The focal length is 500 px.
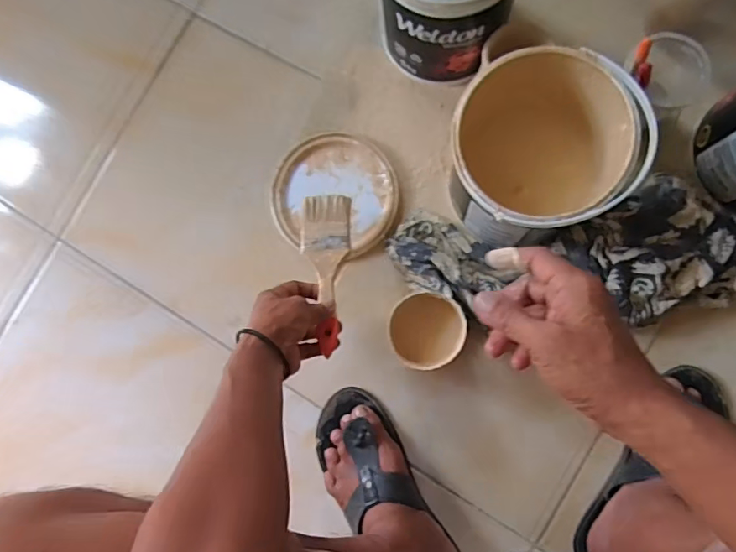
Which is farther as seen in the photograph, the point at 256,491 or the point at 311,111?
the point at 311,111

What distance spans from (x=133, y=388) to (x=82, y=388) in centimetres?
7.2

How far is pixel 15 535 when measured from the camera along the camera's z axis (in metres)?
0.318

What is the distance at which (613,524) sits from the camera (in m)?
0.575

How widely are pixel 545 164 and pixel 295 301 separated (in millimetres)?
336

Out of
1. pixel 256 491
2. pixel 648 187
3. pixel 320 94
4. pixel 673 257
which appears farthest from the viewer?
pixel 320 94

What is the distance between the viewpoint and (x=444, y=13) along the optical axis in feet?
1.820

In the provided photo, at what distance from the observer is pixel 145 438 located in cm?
69.2

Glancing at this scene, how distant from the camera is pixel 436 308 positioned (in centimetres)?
57.5

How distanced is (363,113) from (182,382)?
0.460 meters

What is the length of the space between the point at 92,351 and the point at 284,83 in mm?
476

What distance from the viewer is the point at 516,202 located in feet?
1.959

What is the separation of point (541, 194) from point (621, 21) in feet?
0.988

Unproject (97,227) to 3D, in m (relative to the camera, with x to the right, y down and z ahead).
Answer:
(-0.413, -0.074, 0.765)

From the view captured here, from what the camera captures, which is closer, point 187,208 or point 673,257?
point 673,257

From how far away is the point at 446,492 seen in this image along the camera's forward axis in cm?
65.7

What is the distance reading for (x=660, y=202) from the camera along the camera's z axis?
0.604m

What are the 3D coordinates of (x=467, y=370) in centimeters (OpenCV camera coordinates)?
(13.1, 12.4, 65.5)

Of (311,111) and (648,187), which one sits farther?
(311,111)

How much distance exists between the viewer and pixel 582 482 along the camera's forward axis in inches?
25.15

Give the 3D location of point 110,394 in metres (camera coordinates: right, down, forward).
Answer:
(-0.362, 0.167, 0.704)

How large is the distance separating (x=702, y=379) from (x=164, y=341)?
713 mm

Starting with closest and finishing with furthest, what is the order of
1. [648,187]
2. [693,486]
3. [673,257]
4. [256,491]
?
[693,486] < [256,491] < [673,257] < [648,187]
